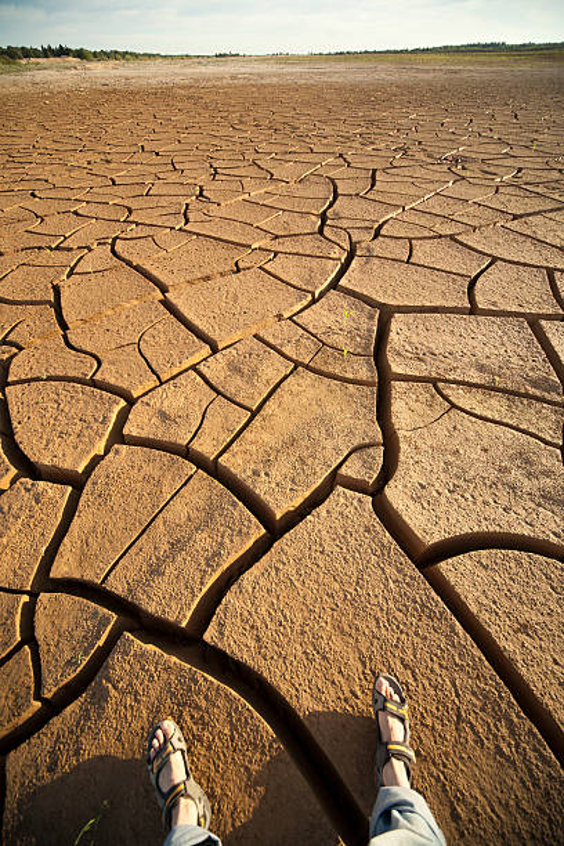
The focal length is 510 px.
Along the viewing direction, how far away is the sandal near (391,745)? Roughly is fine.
About 115 centimeters
